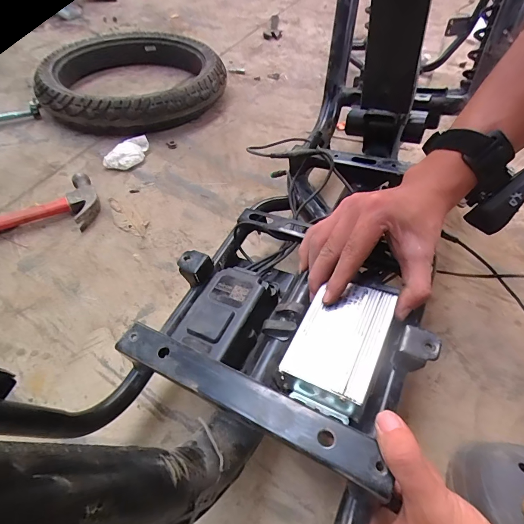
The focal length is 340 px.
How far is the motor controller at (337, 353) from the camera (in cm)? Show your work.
Edges: (354, 284), (314, 409)
Actual span: about 11.0 cm
Span in the image = sqrt((354 - 314)^2 + (409 - 284)^2) = 131 px
Distance from the camera = focal length * actual span / span in the image = 340 * 11.0 / 131 = 28.5 cm
